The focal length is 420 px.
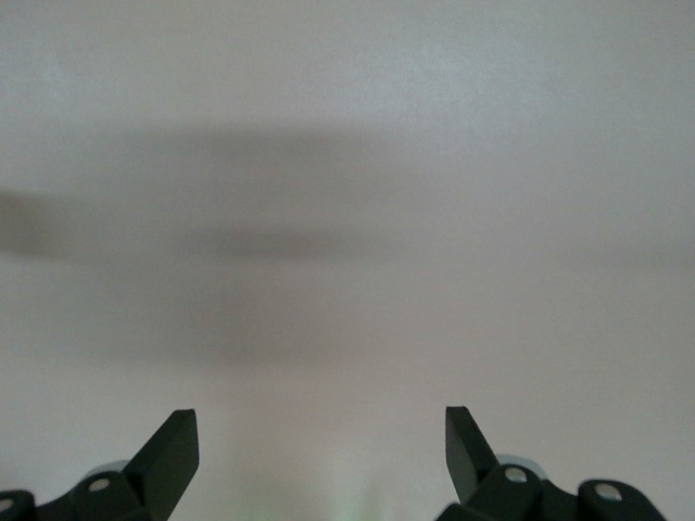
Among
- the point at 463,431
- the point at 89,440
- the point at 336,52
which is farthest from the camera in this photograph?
the point at 89,440

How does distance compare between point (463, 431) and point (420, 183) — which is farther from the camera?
point (420, 183)

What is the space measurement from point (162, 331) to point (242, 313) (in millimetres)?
108

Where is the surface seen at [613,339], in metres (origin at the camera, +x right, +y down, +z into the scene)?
(0.326, 0.095, 0.515)

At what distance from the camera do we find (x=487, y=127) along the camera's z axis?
1.428 ft

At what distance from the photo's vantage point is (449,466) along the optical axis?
0.141m

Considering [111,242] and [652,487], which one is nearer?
[111,242]

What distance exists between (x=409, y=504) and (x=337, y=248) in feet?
1.342

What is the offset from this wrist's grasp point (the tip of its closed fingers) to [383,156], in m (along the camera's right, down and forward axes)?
(0.047, -0.172, 0.284)

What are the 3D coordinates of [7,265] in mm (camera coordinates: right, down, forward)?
(-410, 4, 498)

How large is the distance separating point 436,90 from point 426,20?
2.57 inches

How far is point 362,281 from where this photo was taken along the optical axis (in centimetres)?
49.6

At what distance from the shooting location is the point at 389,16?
0.402m

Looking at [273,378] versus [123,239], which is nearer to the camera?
[123,239]

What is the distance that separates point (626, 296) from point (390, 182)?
314 millimetres

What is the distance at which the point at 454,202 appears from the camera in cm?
46.3

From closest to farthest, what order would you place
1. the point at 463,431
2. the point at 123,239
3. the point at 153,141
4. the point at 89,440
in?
the point at 463,431, the point at 153,141, the point at 123,239, the point at 89,440

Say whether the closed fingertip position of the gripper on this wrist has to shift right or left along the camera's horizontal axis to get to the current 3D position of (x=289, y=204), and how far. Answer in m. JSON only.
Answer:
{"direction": "left", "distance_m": 0.056}

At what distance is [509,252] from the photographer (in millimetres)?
481

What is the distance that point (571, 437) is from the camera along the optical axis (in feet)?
1.862

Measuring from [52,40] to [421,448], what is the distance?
2.109ft

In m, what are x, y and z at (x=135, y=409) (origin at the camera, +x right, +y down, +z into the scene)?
(-0.292, 0.201, 0.566)

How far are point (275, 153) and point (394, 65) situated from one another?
0.151 m

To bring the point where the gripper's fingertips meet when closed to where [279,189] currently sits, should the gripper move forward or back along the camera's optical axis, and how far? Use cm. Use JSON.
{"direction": "forward", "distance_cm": 29.8}

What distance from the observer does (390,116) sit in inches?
17.09

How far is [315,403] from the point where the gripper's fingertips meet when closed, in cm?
41.4

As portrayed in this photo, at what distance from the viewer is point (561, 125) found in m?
0.433
